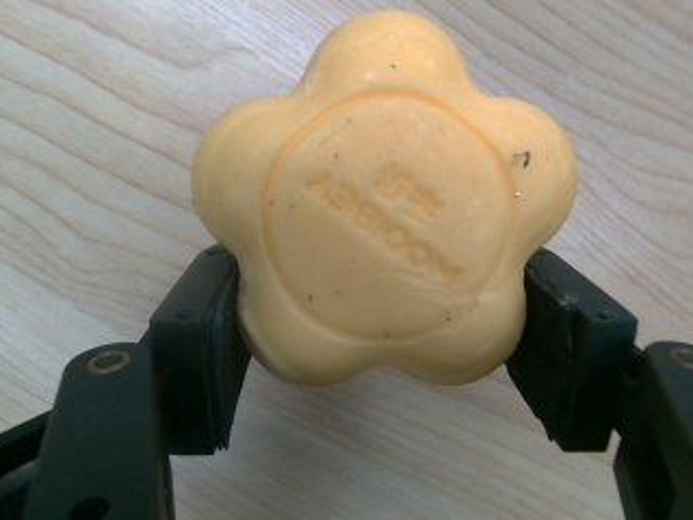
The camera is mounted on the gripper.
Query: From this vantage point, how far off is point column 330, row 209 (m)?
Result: It's roughly 0.069 m from the lens.
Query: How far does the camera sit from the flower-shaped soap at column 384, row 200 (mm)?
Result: 68 mm.
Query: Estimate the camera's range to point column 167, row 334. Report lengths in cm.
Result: Looks like 6.7 cm.
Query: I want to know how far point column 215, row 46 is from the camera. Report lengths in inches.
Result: The camera is 4.9 in from point column 215, row 46.
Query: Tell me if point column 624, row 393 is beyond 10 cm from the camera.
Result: nope
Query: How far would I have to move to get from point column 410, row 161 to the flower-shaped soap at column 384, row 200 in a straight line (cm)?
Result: ~0.7 cm
